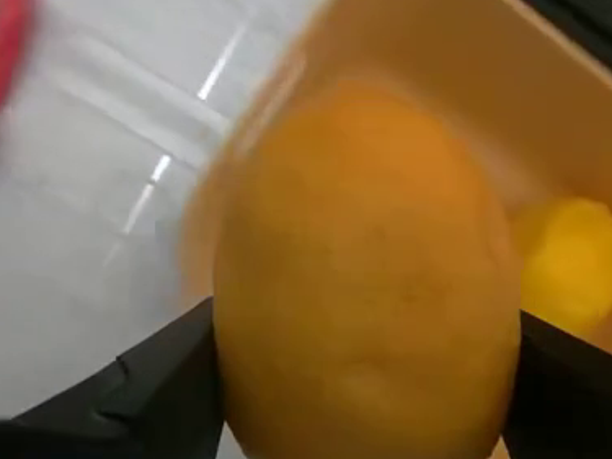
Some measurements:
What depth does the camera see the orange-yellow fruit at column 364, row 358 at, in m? roughly 0.075 meters
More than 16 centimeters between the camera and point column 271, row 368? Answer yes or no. no
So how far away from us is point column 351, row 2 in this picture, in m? roughly 0.174 meters
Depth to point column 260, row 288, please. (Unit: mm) roughly 82 millimeters
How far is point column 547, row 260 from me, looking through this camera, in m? roughly 0.232 meters
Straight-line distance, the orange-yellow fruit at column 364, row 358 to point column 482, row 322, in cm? roughly 1.8 centimeters
